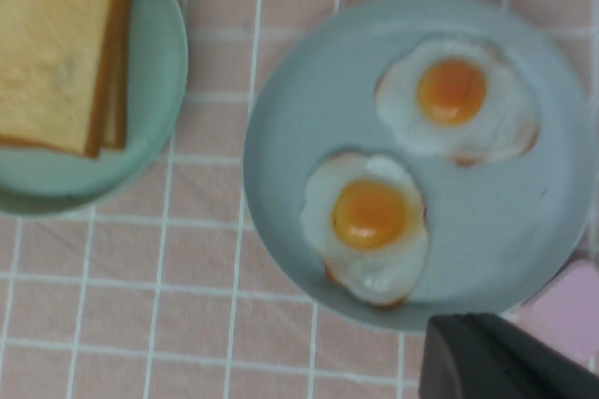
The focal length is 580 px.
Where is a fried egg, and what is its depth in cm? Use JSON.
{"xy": [362, 215], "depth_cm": 32.7}
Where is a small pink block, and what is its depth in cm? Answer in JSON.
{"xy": [577, 314], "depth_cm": 27.7}
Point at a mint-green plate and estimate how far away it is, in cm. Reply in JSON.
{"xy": [34, 182], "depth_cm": 38.0}
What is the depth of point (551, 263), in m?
0.305
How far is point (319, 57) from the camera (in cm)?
34.8
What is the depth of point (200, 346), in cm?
34.6
